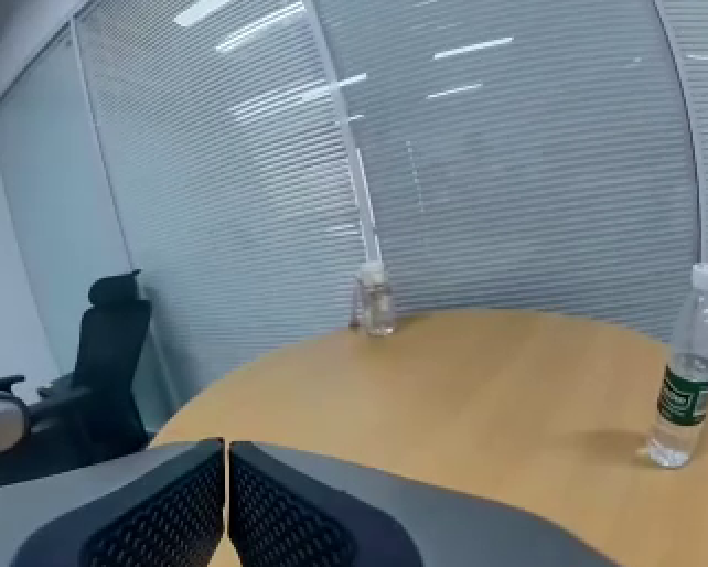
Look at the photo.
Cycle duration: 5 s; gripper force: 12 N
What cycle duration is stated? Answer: The stated cycle duration is 5 s.
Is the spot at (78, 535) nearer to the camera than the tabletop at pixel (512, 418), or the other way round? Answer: The spot at (78, 535).
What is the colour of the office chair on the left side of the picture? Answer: Black
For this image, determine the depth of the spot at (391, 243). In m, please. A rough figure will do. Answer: 1.05 m.
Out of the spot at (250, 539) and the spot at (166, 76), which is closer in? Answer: The spot at (250, 539).
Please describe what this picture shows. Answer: The picture shows a gripper's view of a rounded wooden table holding two clear bottles, with a high-backed chair to the left and glass partitions with blinds behind.
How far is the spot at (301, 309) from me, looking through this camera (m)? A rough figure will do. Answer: 1.16 m.
